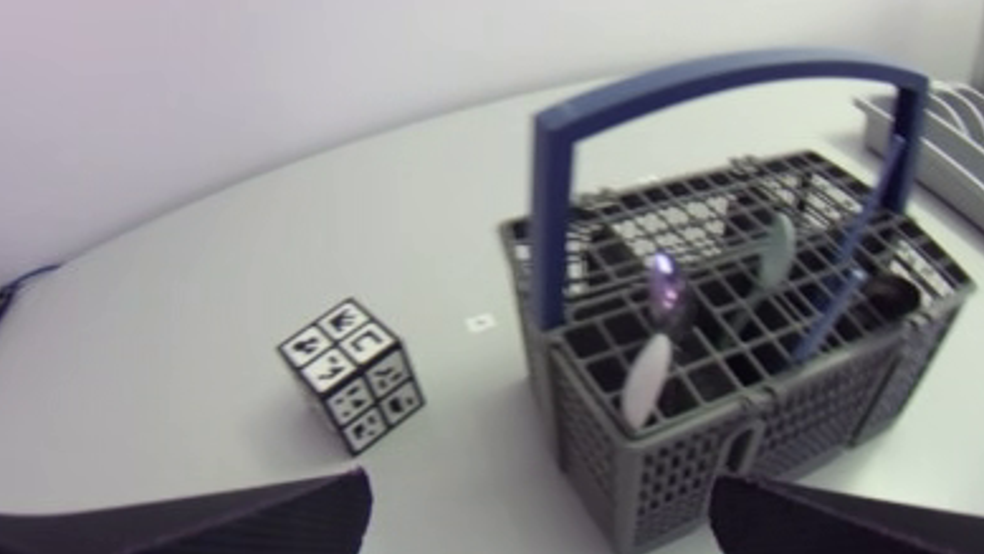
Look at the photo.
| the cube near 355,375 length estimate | 8.1 centimeters. |
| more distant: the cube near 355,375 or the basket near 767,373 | The cube. |
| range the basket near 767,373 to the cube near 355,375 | 21.4 centimeters. |
